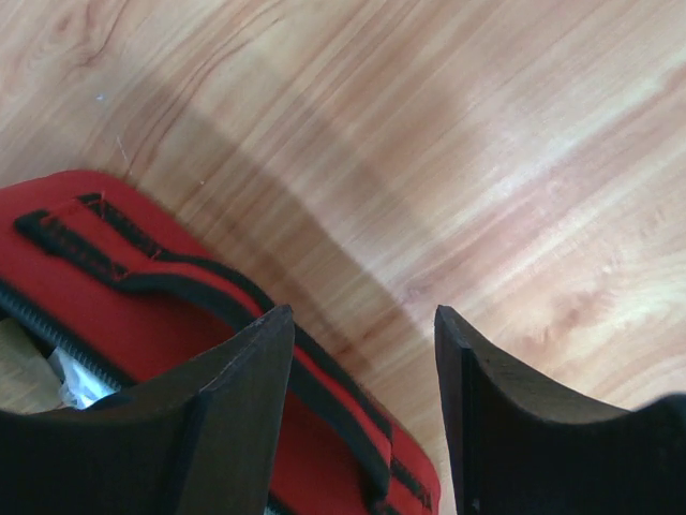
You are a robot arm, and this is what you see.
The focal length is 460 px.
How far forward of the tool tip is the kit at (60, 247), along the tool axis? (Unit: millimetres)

~14 mm

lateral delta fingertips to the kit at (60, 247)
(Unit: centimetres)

left: 9.6 cm

